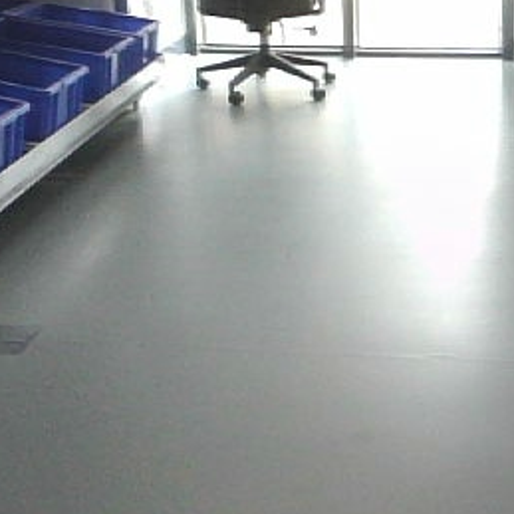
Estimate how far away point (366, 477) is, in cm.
167.2
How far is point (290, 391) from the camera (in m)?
1.94
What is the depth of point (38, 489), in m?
1.64
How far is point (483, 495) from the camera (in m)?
1.62
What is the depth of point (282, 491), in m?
1.62
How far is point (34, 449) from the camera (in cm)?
176.7
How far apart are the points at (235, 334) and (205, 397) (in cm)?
29.4
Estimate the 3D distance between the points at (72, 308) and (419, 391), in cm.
88.9
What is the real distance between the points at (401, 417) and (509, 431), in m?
0.21
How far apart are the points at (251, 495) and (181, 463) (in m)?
0.16
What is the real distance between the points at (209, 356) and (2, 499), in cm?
55.4
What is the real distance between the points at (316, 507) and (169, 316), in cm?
88.9
